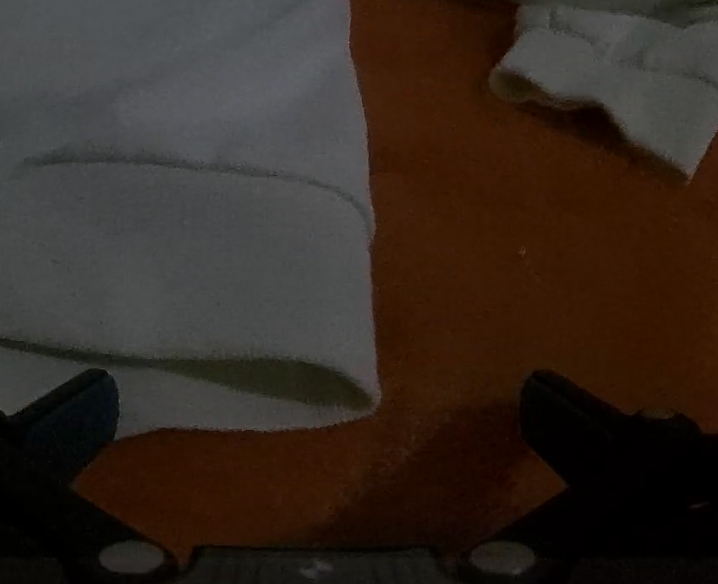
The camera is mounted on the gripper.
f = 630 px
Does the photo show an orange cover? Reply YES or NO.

YES.

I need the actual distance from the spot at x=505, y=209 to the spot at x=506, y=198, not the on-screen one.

Measured point to point, the spot at x=505, y=209 and the spot at x=506, y=198 are 0.5 cm apart.

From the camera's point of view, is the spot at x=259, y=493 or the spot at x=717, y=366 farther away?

As for the spot at x=717, y=366 and the spot at x=259, y=493, the farther away is the spot at x=717, y=366.

